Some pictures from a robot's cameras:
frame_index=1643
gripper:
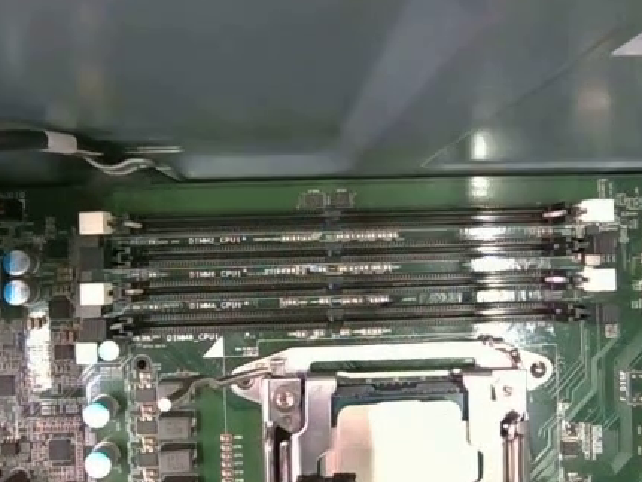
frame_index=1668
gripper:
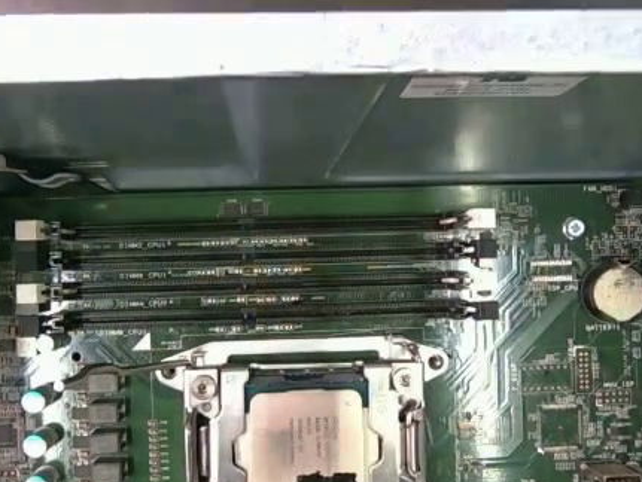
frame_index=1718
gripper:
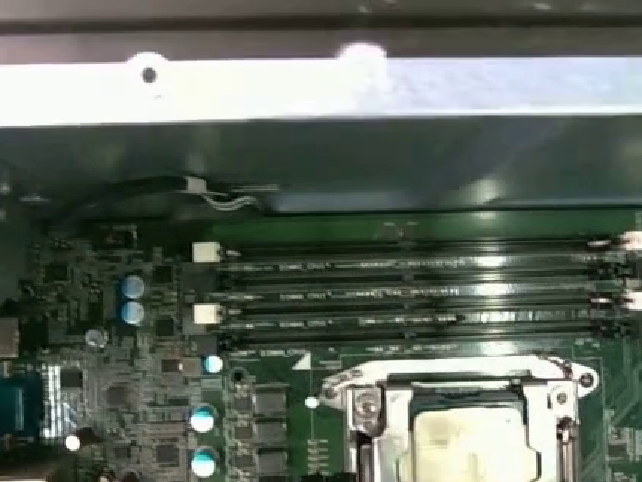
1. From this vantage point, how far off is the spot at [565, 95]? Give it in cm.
The spot at [565, 95] sits about 6.7 cm away.
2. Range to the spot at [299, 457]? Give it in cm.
About 20.6 cm from the camera.
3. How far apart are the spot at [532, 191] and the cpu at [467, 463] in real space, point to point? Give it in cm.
The distance is about 9.5 cm.
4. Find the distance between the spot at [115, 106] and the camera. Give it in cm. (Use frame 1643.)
It's roughly 11.7 cm from the lens.
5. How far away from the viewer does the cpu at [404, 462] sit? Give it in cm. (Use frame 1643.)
Maybe 17.9 cm.
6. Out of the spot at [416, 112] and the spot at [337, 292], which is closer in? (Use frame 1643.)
The spot at [416, 112] is nearer.
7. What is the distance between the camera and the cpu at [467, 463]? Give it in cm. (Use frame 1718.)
I'd estimate 20.3 cm.
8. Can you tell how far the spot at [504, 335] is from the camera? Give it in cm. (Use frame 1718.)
The spot at [504, 335] sits about 21.5 cm away.
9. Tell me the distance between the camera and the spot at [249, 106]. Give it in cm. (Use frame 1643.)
Maybe 11.8 cm.
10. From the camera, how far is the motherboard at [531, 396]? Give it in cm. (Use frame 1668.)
Approximately 21.5 cm.
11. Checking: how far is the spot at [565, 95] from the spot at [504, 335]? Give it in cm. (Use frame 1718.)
roughly 16.0 cm
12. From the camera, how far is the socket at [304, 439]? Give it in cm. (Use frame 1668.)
Roughly 19.8 cm from the viewpoint.
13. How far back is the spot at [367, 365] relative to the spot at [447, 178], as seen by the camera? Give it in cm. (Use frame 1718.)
Approximately 3.9 cm.
